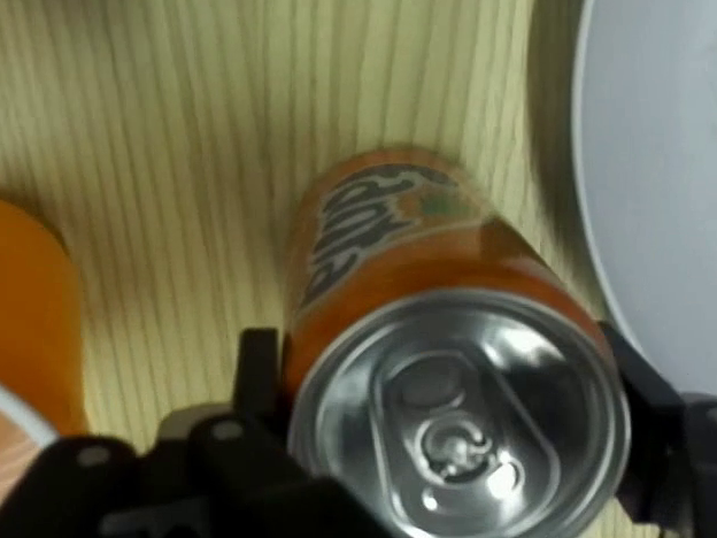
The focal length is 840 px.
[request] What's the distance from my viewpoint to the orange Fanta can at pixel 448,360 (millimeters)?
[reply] 139
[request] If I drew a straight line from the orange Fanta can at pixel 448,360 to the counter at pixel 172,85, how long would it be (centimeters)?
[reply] 11.9
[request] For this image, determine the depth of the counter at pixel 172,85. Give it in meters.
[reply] 0.218
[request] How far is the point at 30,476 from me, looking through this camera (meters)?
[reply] 0.108
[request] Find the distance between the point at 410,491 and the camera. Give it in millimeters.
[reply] 140
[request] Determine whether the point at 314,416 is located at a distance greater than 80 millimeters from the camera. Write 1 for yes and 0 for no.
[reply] 1
